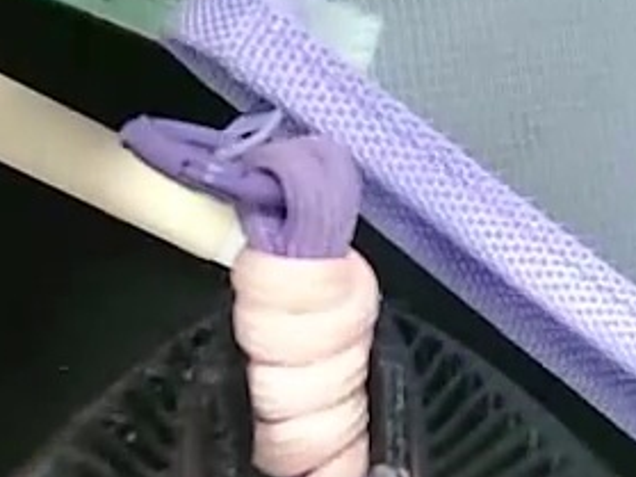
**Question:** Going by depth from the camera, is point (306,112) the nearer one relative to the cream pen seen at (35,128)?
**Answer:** yes

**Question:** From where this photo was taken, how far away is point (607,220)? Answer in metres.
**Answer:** 0.182 metres

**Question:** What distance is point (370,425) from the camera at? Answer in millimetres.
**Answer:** 122 millimetres

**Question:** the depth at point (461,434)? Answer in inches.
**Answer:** 4.3 inches

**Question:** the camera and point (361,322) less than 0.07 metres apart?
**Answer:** no

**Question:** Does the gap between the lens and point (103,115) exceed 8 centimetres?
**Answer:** yes

